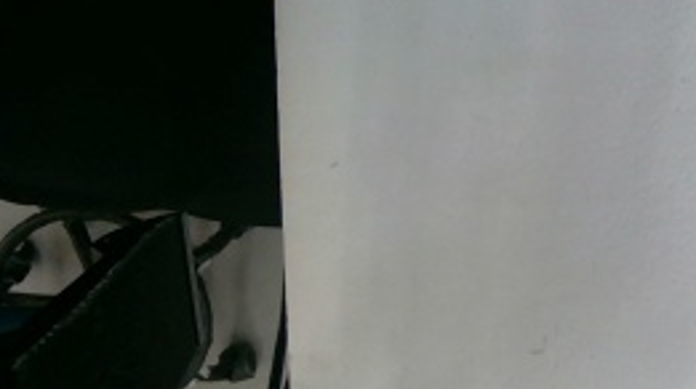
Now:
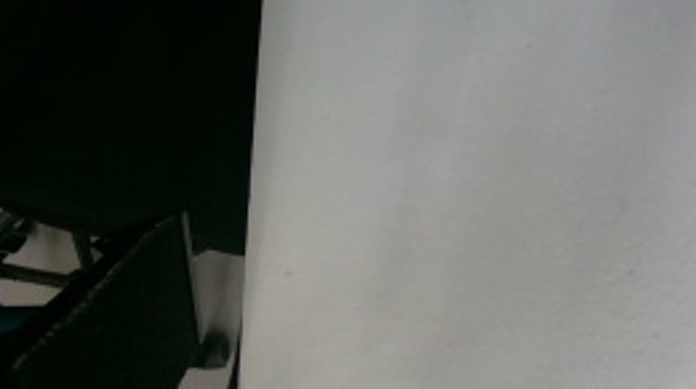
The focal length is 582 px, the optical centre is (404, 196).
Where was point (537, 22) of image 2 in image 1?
out of view
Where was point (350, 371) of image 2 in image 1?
[419, 287]
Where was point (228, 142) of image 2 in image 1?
[235, 71]
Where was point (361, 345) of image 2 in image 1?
[429, 251]
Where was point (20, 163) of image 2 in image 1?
[1, 122]
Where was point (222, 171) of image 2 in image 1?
[233, 107]
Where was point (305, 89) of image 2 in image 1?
out of view
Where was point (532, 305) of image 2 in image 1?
[633, 172]
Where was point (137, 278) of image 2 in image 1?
on the gripper
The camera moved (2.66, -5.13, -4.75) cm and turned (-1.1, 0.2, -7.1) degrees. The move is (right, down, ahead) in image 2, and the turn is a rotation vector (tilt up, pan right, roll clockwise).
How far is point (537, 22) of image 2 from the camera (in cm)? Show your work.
Same point in image 1: out of view, so can't triangulate
Depth ≈ 22.5 cm
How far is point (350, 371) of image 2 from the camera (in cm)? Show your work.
Same point in image 1: (419, 287)
Lens distortion: small
With the camera's turn undone = (419, 287) rotated by (1.1, -0.2, 7.1) degrees = (406, 277)
Shift in y = 277 - 371 = -94 px
Pixels from centre = 277 - 196 = 81 px
Depth = (focal length * move down - pixels from centre * move ahead) / shift = (582 * (-5.13) - 81 * (-4.75)) / (-94) = (-2985.66 - (-384.75)) / (-94) = -2600.91 / (-94) = 27.7 cm
